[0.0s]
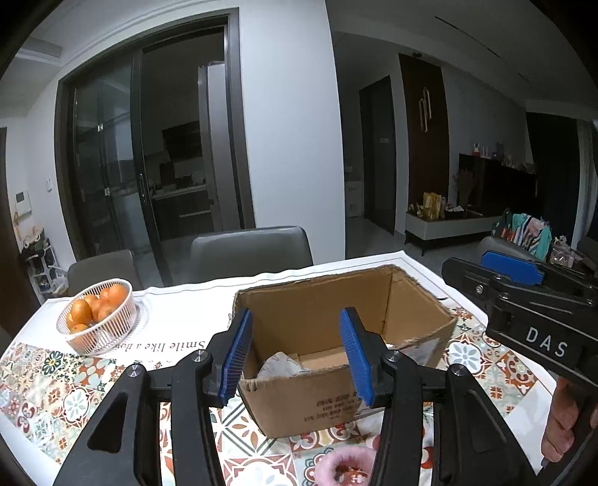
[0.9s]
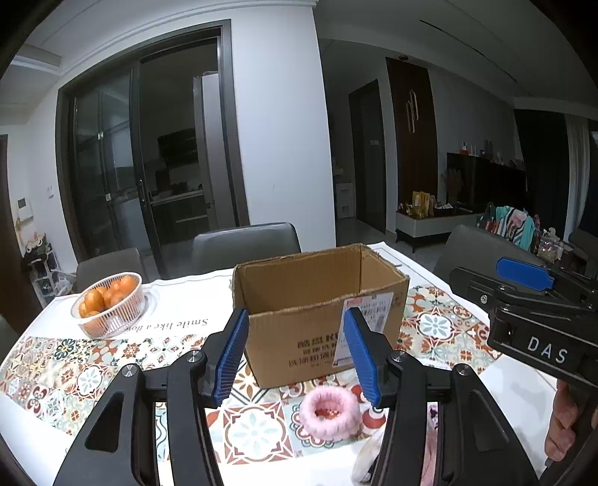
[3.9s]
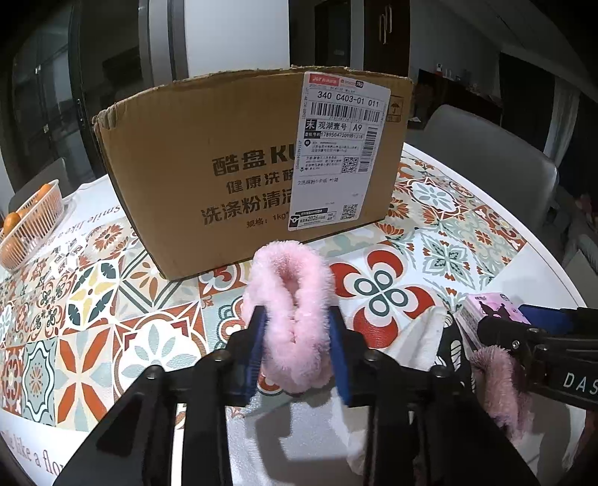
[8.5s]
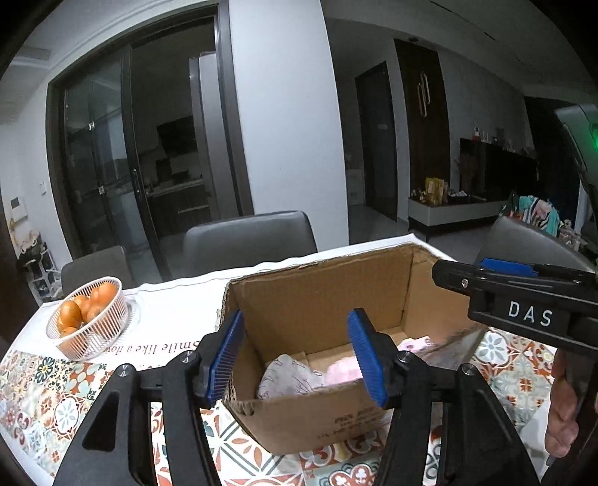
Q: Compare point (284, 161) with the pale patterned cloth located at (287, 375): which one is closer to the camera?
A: The pale patterned cloth located at (287, 375).
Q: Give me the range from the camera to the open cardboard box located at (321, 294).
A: About 0.26 metres.
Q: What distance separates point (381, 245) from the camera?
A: About 0.59 metres.
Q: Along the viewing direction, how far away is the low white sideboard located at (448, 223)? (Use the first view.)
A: About 2.05 metres.
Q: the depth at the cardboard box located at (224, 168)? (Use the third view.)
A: About 0.13 metres.
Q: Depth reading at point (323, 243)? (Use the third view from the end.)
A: About 1.64 metres.
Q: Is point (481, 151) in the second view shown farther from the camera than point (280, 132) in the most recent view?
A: Yes.
